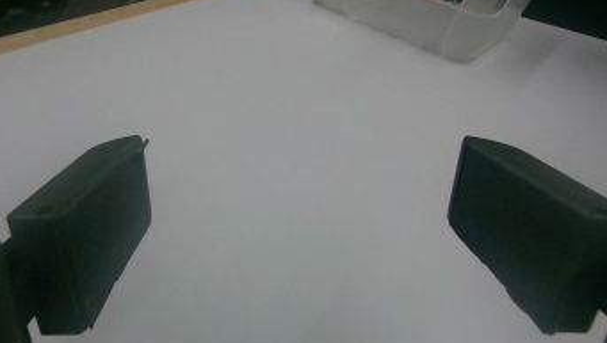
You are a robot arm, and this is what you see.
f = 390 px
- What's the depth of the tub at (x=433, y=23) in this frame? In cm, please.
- 40.2 cm
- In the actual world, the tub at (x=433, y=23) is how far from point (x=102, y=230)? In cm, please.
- 40.4 cm
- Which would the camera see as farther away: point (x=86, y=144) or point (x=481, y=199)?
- point (x=86, y=144)
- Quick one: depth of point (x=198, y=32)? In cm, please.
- 39.1 cm
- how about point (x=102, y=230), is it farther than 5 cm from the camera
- yes
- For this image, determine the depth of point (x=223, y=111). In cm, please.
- 29.3 cm
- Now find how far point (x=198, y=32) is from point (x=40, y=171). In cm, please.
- 22.7 cm
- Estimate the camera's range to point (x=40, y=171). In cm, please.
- 22.2 cm
